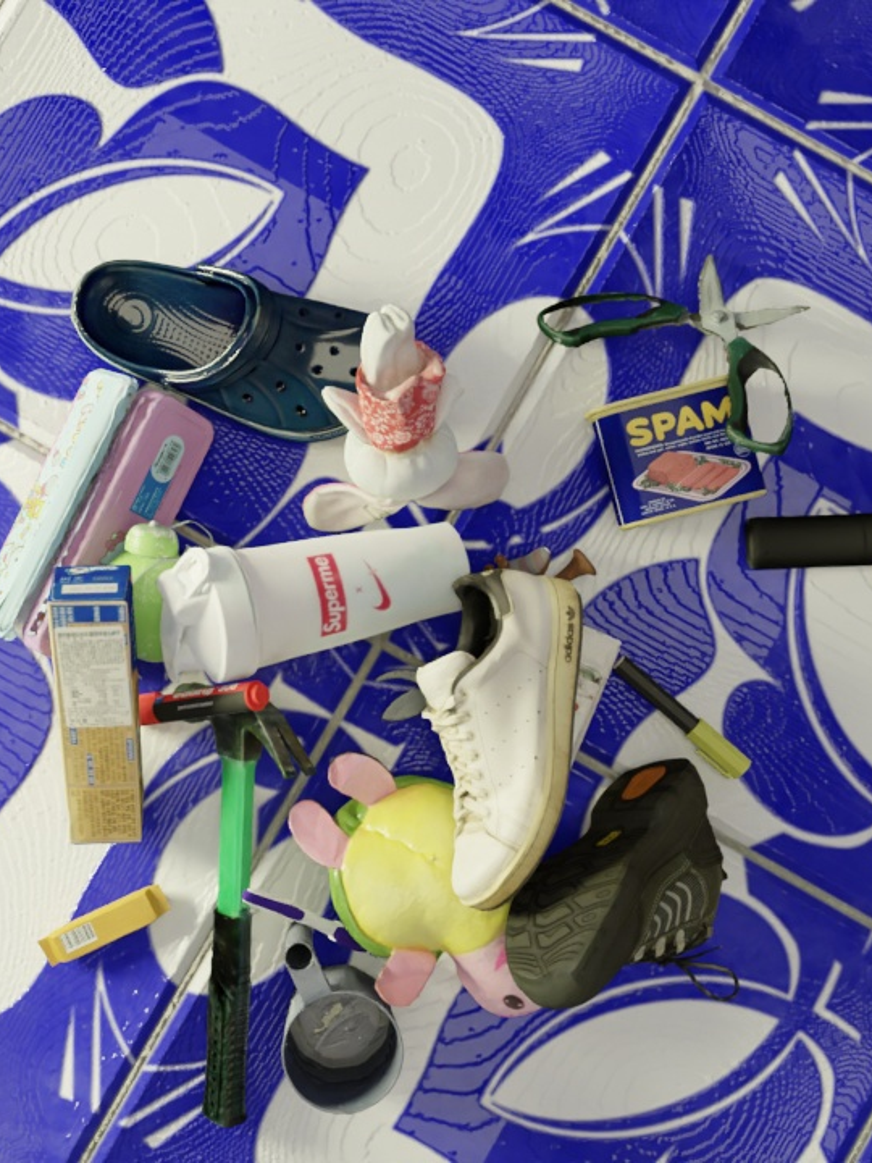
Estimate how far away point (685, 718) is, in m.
1.109
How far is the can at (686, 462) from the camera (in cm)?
110.6
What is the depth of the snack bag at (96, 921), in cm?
110.6
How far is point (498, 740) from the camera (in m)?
0.976
